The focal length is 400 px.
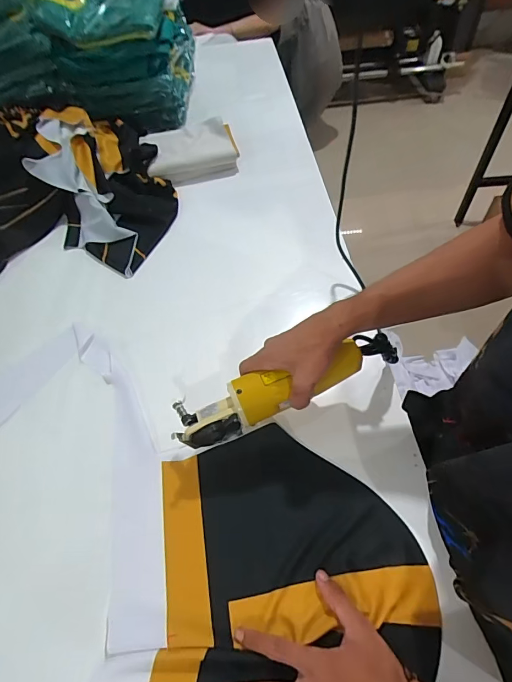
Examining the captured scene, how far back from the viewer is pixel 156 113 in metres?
0.985

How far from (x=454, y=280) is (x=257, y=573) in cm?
38.6

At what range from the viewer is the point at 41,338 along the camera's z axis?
2.096ft

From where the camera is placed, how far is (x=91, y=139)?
892 mm

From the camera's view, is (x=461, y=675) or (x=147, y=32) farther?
(x=147, y=32)

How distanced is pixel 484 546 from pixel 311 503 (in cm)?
22.2

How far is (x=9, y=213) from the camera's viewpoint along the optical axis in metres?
0.789

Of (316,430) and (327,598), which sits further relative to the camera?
(316,430)

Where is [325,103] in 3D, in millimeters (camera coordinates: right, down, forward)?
(430, -1469, 2448)

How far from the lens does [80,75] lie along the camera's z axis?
0.916 meters

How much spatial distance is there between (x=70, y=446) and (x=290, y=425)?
0.300 m

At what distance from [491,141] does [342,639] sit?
6.148 ft

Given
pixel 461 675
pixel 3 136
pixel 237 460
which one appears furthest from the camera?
pixel 3 136

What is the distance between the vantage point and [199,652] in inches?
15.60

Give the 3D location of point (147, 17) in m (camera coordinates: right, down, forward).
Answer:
(-0.239, -0.713, 0.875)

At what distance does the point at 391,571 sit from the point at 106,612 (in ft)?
1.015

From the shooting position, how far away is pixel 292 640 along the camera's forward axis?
400 mm

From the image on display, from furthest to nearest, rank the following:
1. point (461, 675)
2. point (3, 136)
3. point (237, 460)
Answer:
point (3, 136) > point (237, 460) > point (461, 675)

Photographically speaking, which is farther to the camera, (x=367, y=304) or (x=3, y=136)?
(x=3, y=136)

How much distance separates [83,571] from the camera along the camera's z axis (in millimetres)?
454

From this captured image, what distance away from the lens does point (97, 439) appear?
0.545 meters

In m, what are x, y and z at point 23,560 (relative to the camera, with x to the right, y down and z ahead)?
(-0.271, 0.256, 0.463)
